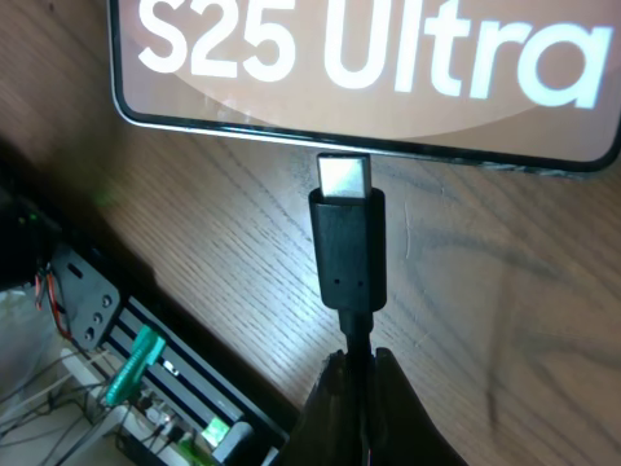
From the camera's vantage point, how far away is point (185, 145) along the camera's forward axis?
1.022 feet

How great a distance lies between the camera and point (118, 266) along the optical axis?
357 mm

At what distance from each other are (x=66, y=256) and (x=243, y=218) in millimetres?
157

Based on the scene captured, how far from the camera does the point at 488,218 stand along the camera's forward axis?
24.5 centimetres

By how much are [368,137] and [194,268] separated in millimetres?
291

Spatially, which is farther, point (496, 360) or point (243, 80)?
point (496, 360)

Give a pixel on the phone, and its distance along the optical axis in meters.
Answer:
(378, 78), 0.058 meters

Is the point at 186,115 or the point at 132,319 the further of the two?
the point at 132,319

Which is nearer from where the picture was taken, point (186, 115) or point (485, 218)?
point (186, 115)

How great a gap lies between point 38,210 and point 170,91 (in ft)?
1.147

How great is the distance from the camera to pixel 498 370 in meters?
0.261

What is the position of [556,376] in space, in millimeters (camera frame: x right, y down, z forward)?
(154, 89, 248)

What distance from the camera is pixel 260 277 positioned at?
31.2 centimetres

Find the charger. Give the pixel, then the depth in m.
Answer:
[351,253], 0.079 m

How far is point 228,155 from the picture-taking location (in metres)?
0.300

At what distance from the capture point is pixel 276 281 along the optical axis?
308 mm

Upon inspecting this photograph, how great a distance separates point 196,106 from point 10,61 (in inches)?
14.82

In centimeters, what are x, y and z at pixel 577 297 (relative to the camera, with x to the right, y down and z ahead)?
(15.9, 3.8, 23.5)

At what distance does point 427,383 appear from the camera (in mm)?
281
